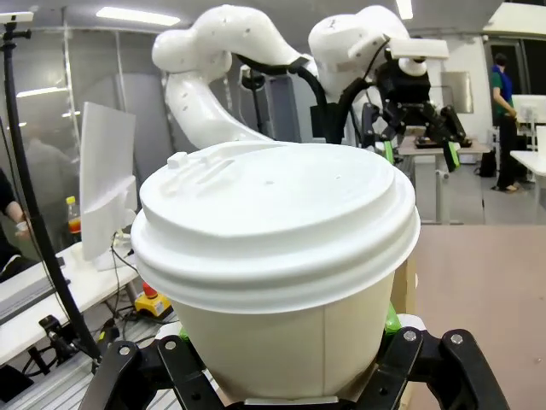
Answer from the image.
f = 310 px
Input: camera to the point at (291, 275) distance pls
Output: About 0.061 meters from the camera.
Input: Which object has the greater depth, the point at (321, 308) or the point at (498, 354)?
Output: I'd go with the point at (498, 354).
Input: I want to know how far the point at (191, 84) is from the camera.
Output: About 0.630 meters from the camera.
